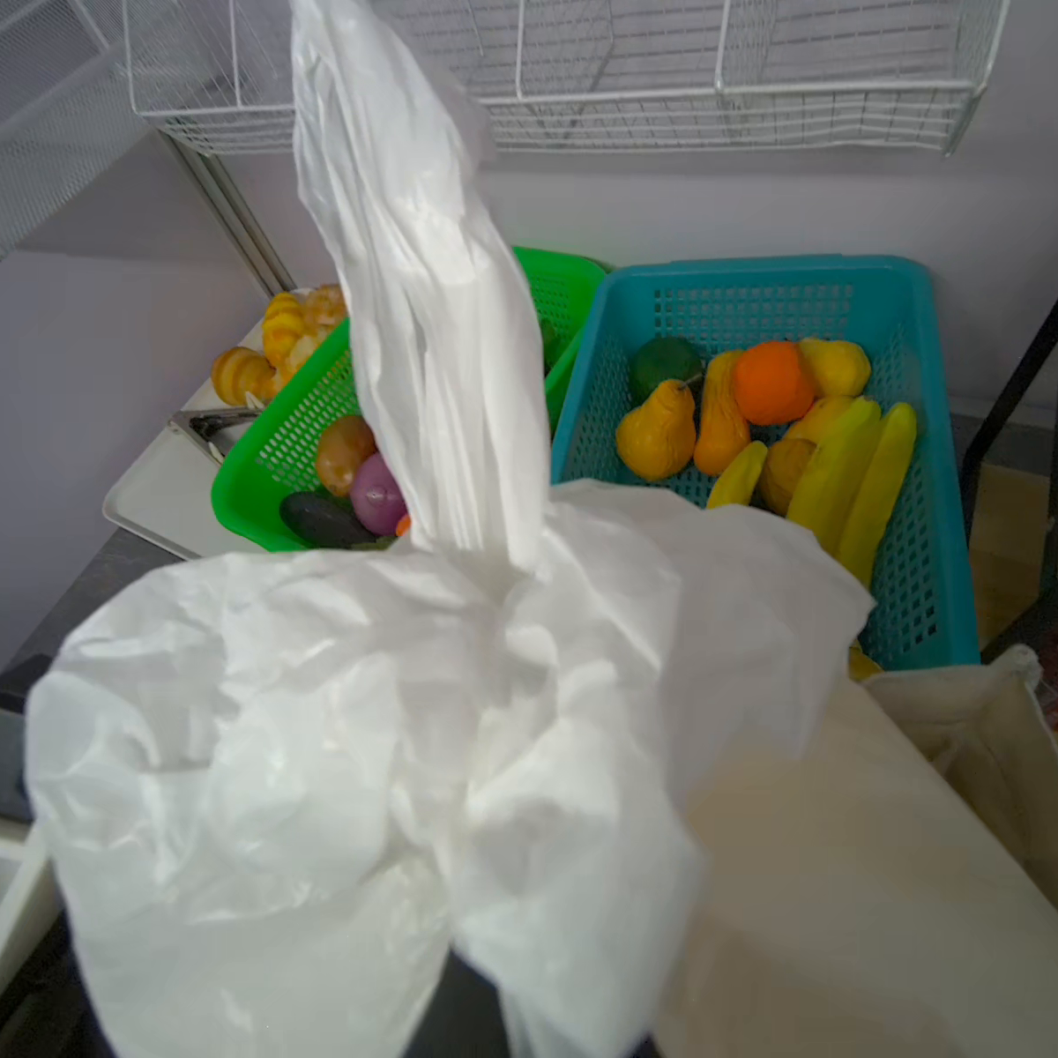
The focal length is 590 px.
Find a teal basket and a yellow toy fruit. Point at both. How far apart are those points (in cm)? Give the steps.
Teal basket: at (726, 306), depth ≈ 53.5 cm
Yellow toy fruit: at (655, 431), depth ≈ 49.3 cm
Gap in the image plane ≈ 13.2 cm
Depth gap = 53.5 − 49.3 = 4.2 cm
Straight-line distance = √(gap in the image plane² + depth gap²) = √(13.2² + 4.2²) = 13.9 cm
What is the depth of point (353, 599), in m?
0.086
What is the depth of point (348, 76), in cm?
10.0
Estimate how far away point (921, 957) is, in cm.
7.0
